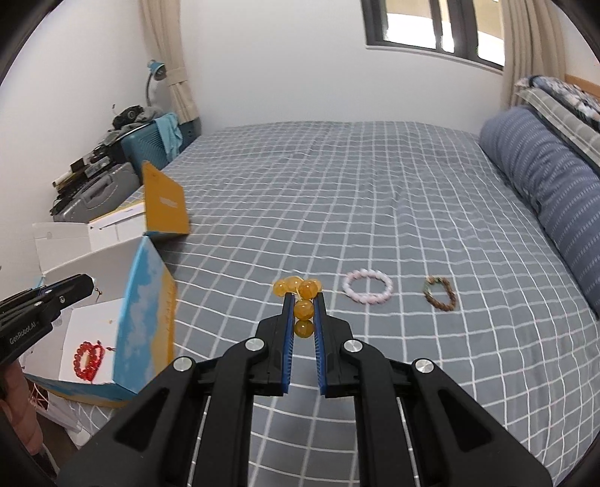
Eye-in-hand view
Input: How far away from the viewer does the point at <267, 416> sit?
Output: Somewhere near 20.6 centimeters.
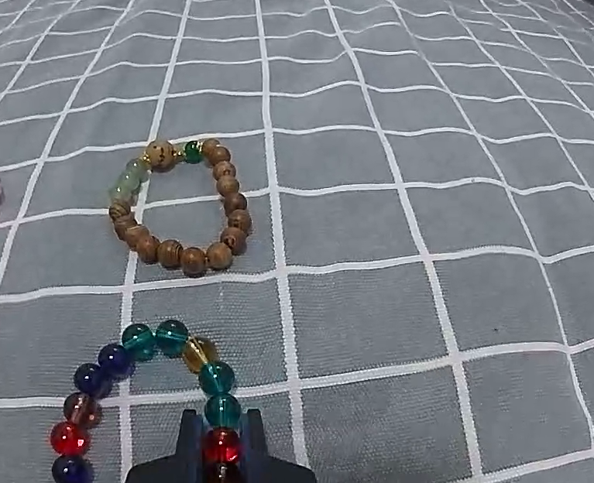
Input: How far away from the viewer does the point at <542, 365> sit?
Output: Somewhere near 13.8 centimeters.
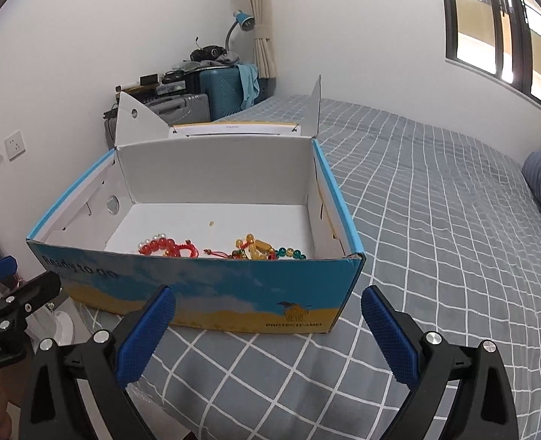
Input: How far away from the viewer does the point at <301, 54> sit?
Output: Somewhere near 107.7 centimeters.
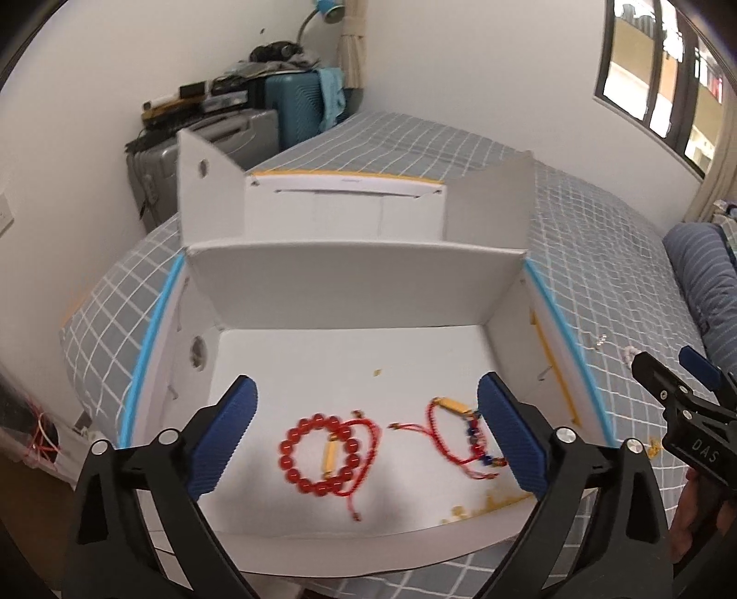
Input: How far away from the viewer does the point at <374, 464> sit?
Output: Somewhere near 22.6 centimeters.
